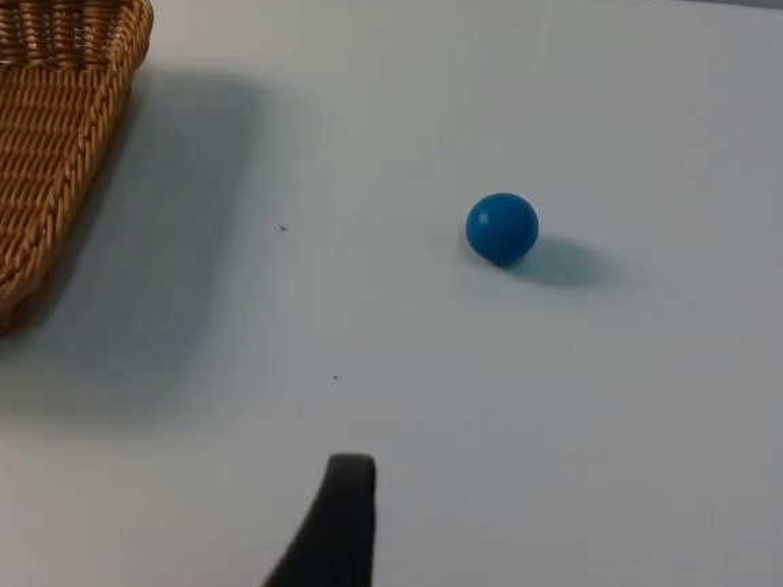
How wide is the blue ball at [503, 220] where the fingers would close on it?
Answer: 4.2 centimetres
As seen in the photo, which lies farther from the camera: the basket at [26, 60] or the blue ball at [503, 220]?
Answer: the basket
